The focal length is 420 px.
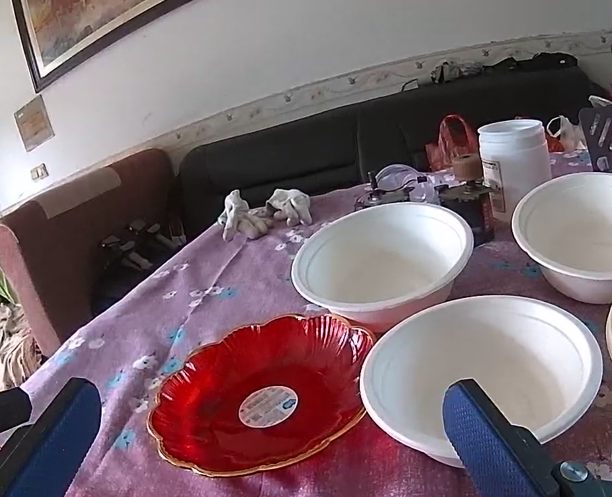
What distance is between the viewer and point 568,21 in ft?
4.403

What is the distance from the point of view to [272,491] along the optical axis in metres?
0.212

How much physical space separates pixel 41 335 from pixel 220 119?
125.7cm

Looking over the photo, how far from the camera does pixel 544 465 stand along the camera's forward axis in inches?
2.68

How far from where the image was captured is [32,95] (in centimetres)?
205.4

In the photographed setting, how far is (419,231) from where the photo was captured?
15.15 inches

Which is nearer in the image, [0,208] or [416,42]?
[416,42]

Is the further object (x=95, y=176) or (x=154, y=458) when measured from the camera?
(x=95, y=176)

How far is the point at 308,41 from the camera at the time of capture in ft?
5.450

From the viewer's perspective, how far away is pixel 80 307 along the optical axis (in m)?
1.356

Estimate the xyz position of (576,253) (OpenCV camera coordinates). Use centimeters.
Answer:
(25.3, 0.2, 32.6)

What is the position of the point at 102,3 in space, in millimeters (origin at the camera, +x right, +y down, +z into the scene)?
(-1050, -1325, 1730)

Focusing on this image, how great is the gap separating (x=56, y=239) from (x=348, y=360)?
1331 millimetres

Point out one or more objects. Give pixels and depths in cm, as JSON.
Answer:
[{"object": "sofa", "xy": [313, 161], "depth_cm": 161.7}]

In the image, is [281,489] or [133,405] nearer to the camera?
[281,489]

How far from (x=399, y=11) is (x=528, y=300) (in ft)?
5.481

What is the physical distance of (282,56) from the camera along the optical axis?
1.710 m

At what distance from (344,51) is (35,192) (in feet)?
7.114
